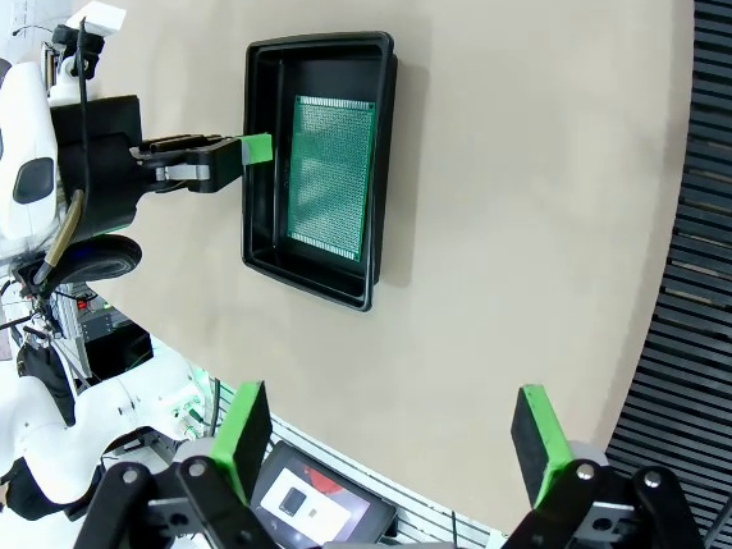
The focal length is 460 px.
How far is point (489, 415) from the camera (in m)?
0.32
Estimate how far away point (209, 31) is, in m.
0.40
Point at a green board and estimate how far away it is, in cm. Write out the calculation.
Pixel: (332, 138)
Endpoints: (320, 247), (336, 100)
Apparent size = √((336 − 320)² + (247 − 100)²) = 148 px
Real size ≈ 11.9 cm
Distance = focal length × real size / apparent size = 460 × 11.9 / 148 = 37.0 cm
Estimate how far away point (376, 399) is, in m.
0.38
